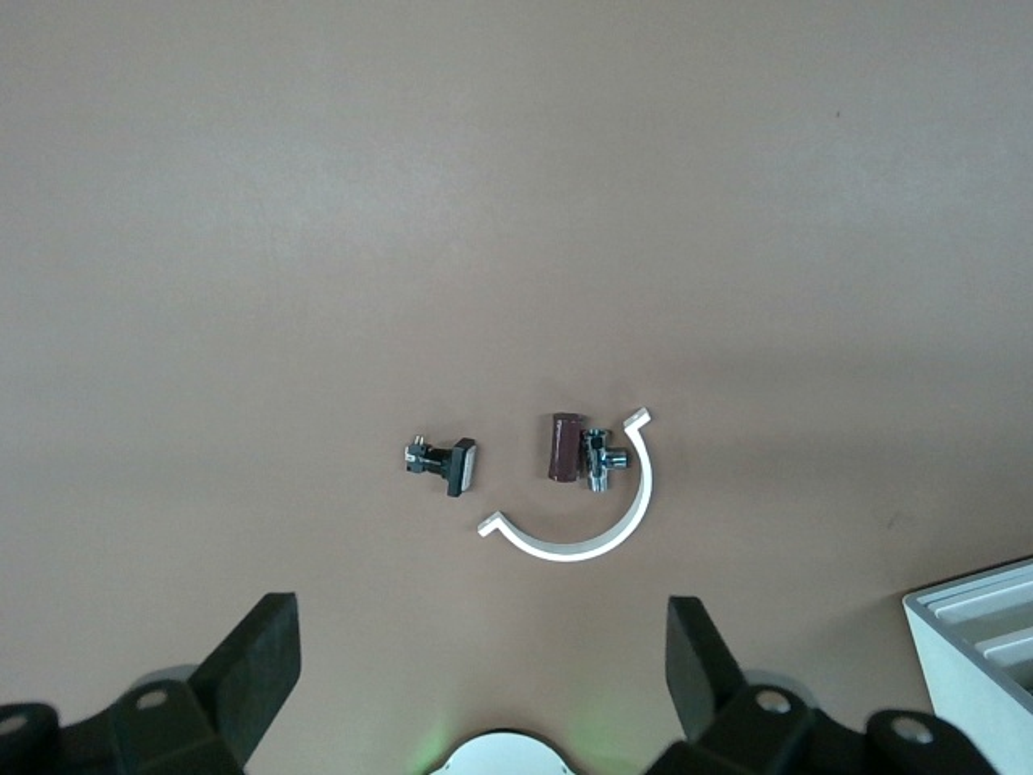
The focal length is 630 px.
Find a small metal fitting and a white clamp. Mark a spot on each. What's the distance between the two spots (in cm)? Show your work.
Small metal fitting: pixel (454, 464), depth ≈ 57.9 cm
White clamp: pixel (560, 552), depth ≈ 60.9 cm
Offset in the image plane ≈ 13.5 cm
Depth offset = 60.9 - 57.9 = 3.0 cm
Total distance = √(offset in the image plane² + depth offset²) = √(13.5² + 3.0²) = 13.8 cm
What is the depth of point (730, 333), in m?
0.575
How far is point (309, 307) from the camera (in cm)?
58.7
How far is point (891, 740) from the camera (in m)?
0.094
